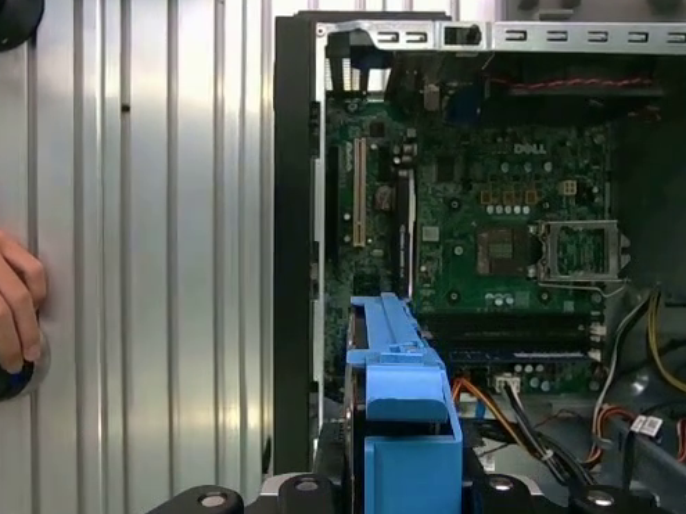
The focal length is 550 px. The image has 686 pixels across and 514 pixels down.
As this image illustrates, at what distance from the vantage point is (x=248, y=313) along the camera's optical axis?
47.2 centimetres

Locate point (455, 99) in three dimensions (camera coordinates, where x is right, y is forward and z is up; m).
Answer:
(0.087, 0.420, 0.123)

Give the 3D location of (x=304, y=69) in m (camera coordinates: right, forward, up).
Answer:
(-0.020, 0.287, 0.099)

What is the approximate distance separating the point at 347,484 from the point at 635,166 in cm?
37.7

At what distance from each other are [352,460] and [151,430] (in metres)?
0.40

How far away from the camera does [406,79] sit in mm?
384

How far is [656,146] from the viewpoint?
381 millimetres

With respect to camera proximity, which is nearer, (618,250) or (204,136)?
(618,250)

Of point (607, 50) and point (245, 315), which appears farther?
point (245, 315)

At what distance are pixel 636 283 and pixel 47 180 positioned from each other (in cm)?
48.6

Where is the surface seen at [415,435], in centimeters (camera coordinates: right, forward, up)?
(1.6, 12.5, -4.0)

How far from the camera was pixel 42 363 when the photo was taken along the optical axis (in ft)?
1.53

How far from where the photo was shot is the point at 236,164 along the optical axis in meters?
0.47

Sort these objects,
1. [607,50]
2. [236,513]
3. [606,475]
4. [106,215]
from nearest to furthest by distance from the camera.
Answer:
[236,513]
[607,50]
[606,475]
[106,215]

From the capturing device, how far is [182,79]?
0.46m

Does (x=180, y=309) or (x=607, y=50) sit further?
(x=180, y=309)

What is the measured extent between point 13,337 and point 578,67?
436 mm

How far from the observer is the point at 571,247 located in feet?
1.46

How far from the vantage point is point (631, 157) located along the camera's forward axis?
416 mm

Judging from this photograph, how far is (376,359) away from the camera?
14.2cm

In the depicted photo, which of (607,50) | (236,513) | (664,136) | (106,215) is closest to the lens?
(236,513)

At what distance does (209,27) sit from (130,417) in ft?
1.12

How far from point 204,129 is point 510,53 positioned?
273mm
